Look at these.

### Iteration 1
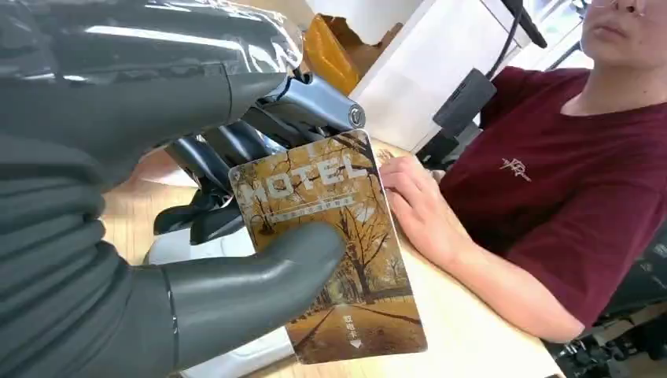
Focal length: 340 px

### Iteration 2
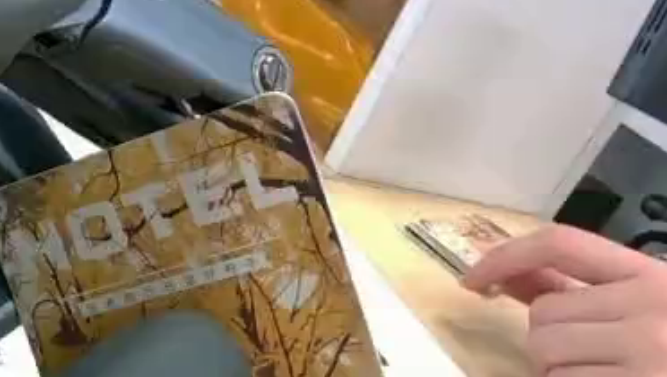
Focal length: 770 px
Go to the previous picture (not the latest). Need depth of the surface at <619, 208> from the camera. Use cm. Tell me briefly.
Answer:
Somewhere near 41.2 cm.
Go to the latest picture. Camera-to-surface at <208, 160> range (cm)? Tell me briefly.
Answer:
Maybe 12.7 cm.
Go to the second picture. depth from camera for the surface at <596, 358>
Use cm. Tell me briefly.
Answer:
30.2 cm.
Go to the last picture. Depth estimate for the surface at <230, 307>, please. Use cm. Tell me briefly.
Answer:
I'd say 12.7 cm.
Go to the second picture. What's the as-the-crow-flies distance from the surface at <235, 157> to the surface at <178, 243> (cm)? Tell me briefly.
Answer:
Around 1.7 cm, point to point.
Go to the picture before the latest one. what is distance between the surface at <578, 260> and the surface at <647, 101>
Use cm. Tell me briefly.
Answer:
approx 26.2 cm
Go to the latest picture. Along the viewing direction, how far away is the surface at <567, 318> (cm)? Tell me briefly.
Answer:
Looks like 31.4 cm.
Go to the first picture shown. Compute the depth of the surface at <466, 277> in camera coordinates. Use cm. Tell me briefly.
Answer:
40.0 cm from the camera.
